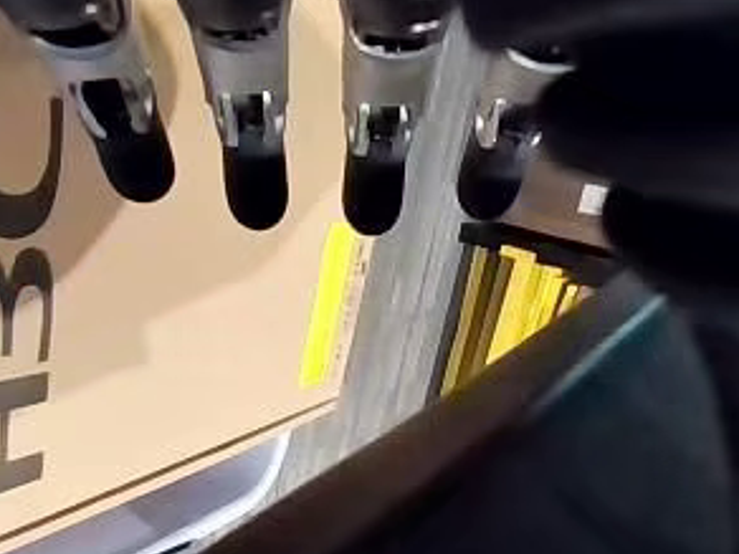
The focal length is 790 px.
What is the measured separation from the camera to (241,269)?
413 mm

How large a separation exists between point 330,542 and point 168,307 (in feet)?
0.96

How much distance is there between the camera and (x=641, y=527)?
0.10 meters

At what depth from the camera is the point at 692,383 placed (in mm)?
123

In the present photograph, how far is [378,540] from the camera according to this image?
0.10 m

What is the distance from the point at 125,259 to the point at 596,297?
25.0 cm

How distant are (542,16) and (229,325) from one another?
36.6 cm

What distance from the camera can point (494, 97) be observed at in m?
0.14

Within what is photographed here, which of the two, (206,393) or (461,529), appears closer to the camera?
(461,529)

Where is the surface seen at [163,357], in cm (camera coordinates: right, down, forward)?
(-10.0, 3.9, 37.9)

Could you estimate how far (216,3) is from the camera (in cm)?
12.2

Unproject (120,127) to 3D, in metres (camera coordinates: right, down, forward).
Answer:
(-0.048, -0.028, 0.156)

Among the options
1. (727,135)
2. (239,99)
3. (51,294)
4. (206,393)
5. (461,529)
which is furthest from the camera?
(206,393)

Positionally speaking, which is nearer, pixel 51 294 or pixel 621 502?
pixel 621 502

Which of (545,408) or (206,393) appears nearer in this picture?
(545,408)

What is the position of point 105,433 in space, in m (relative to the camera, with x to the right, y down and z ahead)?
(-0.123, 0.073, 0.357)

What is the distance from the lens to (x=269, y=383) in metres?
0.46

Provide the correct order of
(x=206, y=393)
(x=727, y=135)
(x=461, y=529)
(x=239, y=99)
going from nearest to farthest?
(x=727, y=135) → (x=461, y=529) → (x=239, y=99) → (x=206, y=393)

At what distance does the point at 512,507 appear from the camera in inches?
4.04

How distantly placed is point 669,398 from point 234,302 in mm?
315

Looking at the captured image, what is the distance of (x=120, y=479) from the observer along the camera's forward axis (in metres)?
0.37

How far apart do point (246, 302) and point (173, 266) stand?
0.200 feet
